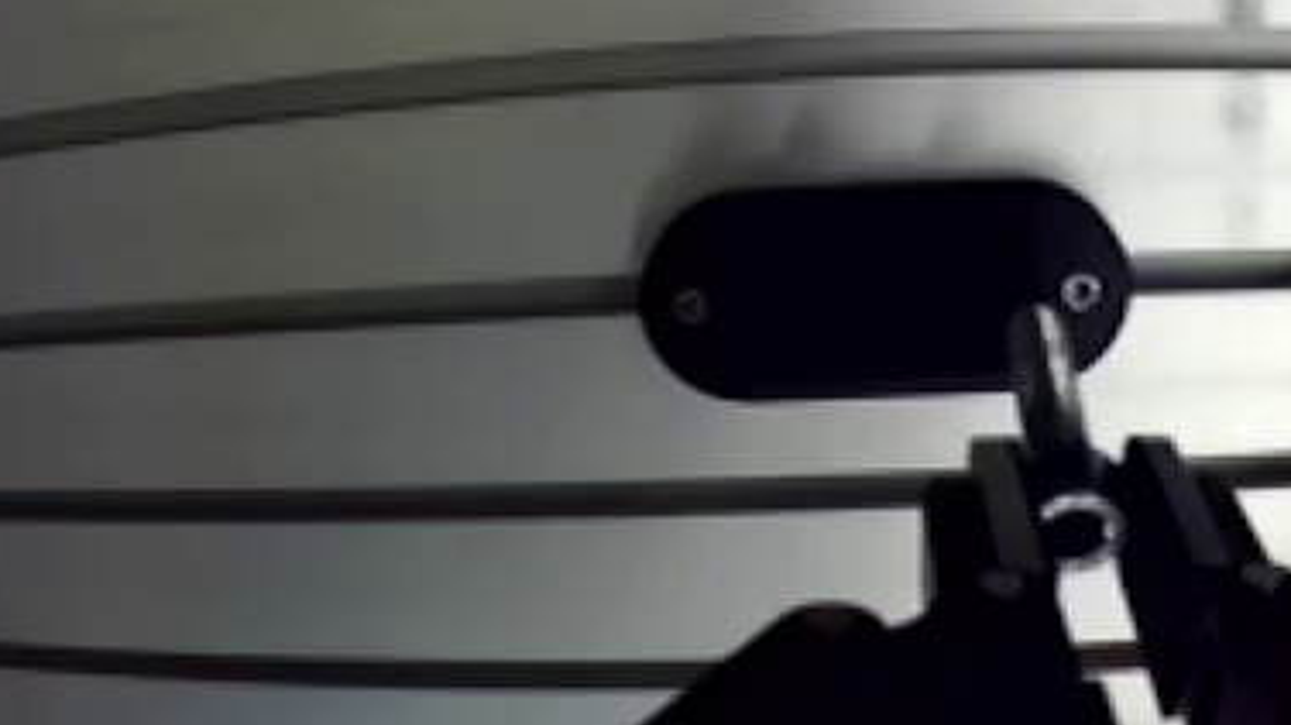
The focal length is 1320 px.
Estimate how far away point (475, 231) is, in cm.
28.2
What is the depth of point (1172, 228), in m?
0.28
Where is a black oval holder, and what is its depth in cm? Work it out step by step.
Pixel: (836, 286)
Endpoints: (636, 298), (1133, 279)
Apparent size = √((1133 − 636)² + (298 − 279)²) = 497 px
Actual size ≈ 10.6 cm
Depth = focal length × actual size ÷ apparent size = 1320 × 10.6 ÷ 497 = 28.2 cm
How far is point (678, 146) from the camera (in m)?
0.28
